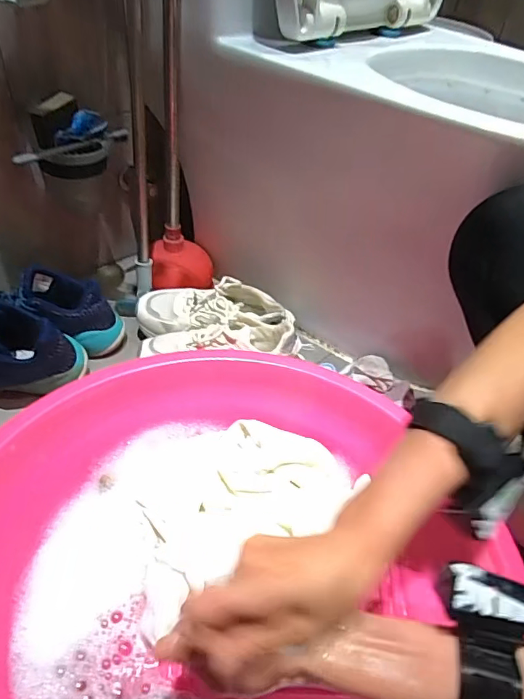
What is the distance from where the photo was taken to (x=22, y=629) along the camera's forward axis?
0.42 m

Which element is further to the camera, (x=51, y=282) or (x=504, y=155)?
(x=51, y=282)

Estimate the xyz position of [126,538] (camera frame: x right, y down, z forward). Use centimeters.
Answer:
(-14.2, 20.2, 48.8)

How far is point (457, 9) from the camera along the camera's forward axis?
1.27 m

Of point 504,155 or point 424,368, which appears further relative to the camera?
point 424,368

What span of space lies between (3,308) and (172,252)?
309 mm

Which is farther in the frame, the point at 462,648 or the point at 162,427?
the point at 162,427

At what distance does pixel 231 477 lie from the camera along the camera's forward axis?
512 mm

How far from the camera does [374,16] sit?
740 mm

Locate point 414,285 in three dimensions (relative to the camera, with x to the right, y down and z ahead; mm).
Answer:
(218, -84, 705)

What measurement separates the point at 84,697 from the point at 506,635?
34.6 centimetres

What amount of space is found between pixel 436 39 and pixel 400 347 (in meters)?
0.47

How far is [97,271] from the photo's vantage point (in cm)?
94.2

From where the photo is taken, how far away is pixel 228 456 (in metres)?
0.53

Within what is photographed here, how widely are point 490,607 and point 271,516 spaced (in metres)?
0.23

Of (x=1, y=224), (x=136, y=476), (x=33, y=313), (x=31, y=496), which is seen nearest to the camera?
(x=31, y=496)

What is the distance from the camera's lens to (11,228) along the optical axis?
771 millimetres

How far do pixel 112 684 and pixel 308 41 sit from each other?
752mm

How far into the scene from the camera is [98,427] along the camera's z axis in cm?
52.5

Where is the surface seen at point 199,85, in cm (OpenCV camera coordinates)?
(-8.9, -36.4, 71.3)

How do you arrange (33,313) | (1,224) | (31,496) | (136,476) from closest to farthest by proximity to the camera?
(31,496) < (136,476) < (33,313) < (1,224)

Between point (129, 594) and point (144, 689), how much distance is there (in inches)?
3.36

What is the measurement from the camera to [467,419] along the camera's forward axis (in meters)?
0.32
